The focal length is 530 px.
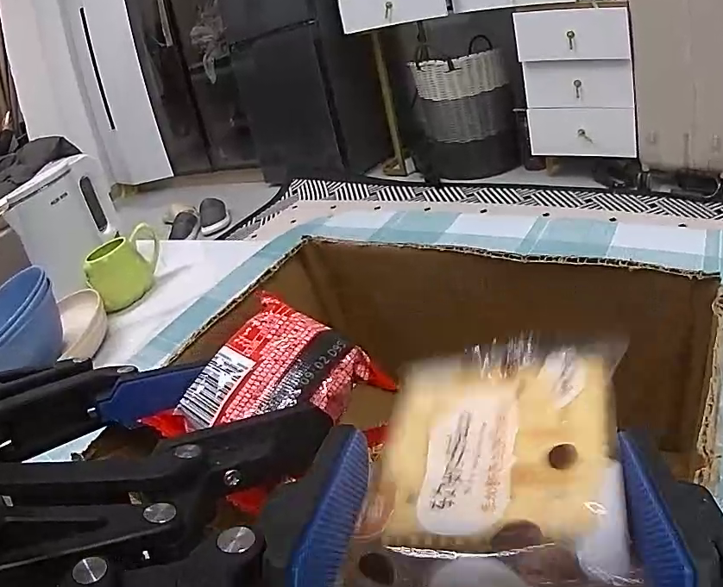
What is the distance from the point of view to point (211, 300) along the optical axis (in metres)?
0.545

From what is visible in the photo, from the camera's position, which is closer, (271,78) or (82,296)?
(82,296)

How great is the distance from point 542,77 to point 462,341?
5.247 feet

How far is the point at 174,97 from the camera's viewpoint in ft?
9.439

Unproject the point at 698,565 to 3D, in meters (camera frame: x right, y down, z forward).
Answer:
(0.046, 0.040, 0.057)

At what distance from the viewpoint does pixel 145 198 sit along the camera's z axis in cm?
321.9

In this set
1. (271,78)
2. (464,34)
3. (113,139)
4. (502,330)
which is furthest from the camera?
(113,139)

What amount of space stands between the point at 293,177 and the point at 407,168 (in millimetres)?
558

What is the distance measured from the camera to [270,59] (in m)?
2.129

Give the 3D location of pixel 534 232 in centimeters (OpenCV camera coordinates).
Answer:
(16.4, -5.9, 48.5)

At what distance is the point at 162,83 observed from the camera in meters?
2.867

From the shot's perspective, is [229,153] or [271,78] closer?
[271,78]

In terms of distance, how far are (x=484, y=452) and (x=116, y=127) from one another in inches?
147.03

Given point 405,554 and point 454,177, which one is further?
point 454,177

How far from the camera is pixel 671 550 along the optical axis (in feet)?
0.213

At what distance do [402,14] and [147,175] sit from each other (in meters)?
2.234

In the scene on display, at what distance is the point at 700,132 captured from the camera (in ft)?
4.393

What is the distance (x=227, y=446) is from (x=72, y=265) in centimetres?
92.5

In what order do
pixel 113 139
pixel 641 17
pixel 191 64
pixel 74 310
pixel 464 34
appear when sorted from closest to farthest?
pixel 74 310
pixel 641 17
pixel 464 34
pixel 191 64
pixel 113 139

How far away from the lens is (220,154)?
9.493ft

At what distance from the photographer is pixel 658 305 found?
7.32 inches

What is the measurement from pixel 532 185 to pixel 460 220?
4.399 feet

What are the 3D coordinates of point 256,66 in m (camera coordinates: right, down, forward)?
(-0.510, -0.995, 2.193)
